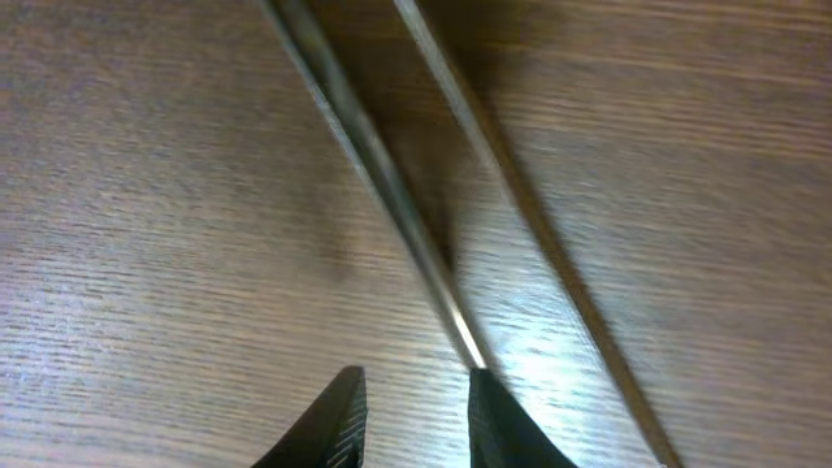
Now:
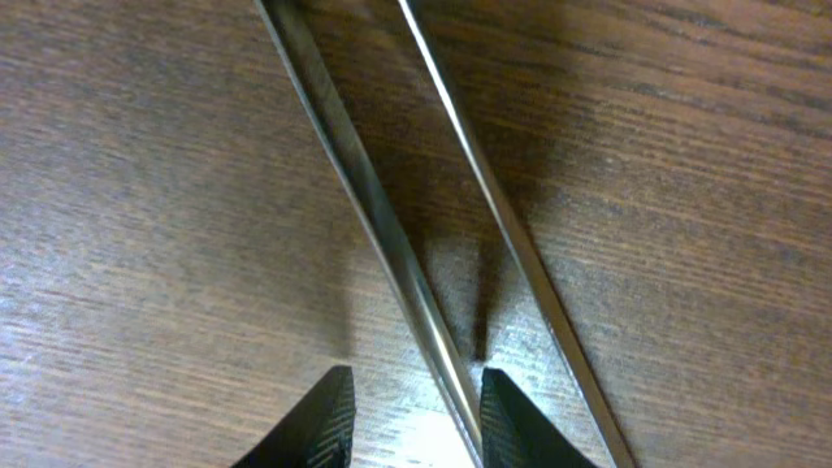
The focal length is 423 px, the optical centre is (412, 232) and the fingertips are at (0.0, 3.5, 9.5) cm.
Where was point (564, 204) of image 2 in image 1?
[531, 70]
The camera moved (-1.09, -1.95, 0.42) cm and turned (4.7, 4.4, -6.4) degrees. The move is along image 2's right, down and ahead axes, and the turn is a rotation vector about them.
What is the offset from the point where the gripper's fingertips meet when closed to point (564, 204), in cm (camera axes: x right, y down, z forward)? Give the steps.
Same point in image 1: (531, 70)
Lens distortion: small
Corrected for the turn = (531, 70) rotated by (-4.7, -4.4, 6.4) degrees = (509, 123)
Parallax in y = 123 - 204 = -81 px
Pixels from centre = 123 - 232 = -109 px
Depth = (focal length * move down - pixels from centre * move ahead) / parallax = (423 * (-1.95) - (-109) * 0.42) / (-81) = (-824.85 - (-45.78)) / (-81) = -779.07 / (-81) = 9.6 cm
Right of the camera = (x - centre x) * depth / focal length = (564 - 412) * 9.6 / 423 = 3.4 cm
Down from the camera = (y - centre y) * depth / focal length = (204 - 232) * 9.6 / 423 = -0.6 cm
Offset = (right, down, depth) - fingertips = (3.4, -0.6, 9.6) - (0.0, 3.5, 9.5) = (3.4, -4.1, 0.1) cm
If I closed now, would that point be between the fingertips? no
